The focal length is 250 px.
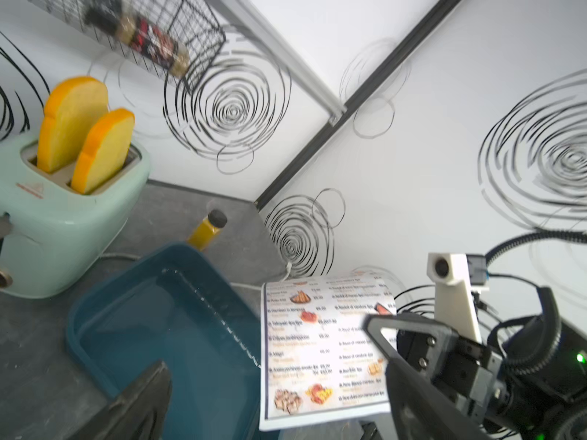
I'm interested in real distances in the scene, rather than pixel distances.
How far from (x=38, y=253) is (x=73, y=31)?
0.325 metres

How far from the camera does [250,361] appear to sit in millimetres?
503

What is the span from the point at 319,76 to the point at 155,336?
650mm

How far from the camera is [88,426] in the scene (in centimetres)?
5.8

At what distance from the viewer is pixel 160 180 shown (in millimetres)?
631

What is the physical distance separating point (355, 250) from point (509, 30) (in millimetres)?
596

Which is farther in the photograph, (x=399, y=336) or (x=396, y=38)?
(x=396, y=38)

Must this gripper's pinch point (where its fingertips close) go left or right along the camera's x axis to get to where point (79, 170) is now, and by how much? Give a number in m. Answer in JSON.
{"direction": "left", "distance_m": 0.247}

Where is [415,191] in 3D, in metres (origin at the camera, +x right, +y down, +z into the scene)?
(0.318, -0.071, 0.677)

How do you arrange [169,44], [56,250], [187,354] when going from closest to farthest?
[56,250]
[169,44]
[187,354]

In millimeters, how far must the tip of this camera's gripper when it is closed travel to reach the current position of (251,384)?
464

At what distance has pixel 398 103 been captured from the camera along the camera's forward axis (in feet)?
2.358

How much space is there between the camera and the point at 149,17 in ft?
1.255

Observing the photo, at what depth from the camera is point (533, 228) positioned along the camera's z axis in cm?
55.3

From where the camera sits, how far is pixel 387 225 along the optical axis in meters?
0.705

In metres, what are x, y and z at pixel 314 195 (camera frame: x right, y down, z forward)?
(0.068, -0.078, 0.840)

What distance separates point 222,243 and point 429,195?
0.552m

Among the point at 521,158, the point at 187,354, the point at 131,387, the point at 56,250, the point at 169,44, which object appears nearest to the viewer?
the point at 131,387

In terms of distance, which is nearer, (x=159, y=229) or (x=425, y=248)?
(x=159, y=229)

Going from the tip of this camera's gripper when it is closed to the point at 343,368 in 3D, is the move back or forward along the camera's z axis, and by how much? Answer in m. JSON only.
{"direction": "forward", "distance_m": 0.148}

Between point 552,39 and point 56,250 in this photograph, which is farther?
point 552,39

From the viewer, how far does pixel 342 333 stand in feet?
0.834

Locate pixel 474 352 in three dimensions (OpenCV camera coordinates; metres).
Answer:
(0.170, 0.117, 0.244)

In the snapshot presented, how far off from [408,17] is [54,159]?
0.809m

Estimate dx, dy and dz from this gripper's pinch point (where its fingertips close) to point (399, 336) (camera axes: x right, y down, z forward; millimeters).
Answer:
(116, 63, 171)

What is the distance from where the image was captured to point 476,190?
24.00 inches

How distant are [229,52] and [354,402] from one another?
0.579 metres
